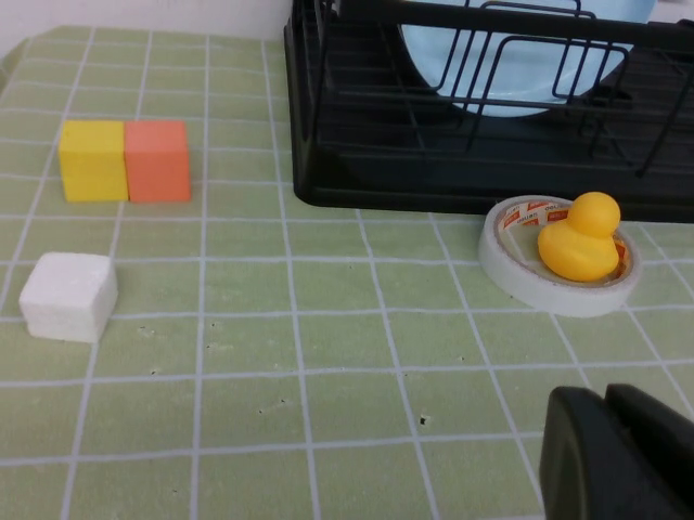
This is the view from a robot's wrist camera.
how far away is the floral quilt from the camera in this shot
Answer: The camera can't see the floral quilt from here.
